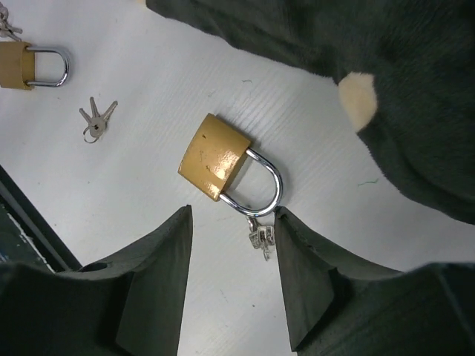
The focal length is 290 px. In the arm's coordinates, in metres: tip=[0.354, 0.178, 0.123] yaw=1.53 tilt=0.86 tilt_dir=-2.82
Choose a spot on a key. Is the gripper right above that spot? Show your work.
Key: pixel (96, 127)
Where the gripper would land: (283, 185)
Gap right in the picture ≈ -0.219 m
Gap up in the picture ≈ 0.056 m
Picture right, in the arm's axes = (cos(yaw), sin(yaw)) = (cos(1.53), sin(1.53)) = (0.041, 0.999)
Picture up, in the arm's axes = (-sin(yaw), cos(yaw)) = (-0.999, 0.041)
Move = gap right · picture right + gap up · picture up = -0.219 · (0.041, 0.999) + 0.056 · (-0.999, 0.041) = (-0.065, -0.216) m
Target = tip + move = (0.354, 0.178) + (-0.065, -0.216) = (0.289, -0.038) m
Distance to move = √((-0.065)² + (-0.216)²) = 0.226 m
Lined up (within 0.02 m)? 0.226 ≥ 0.02, so no
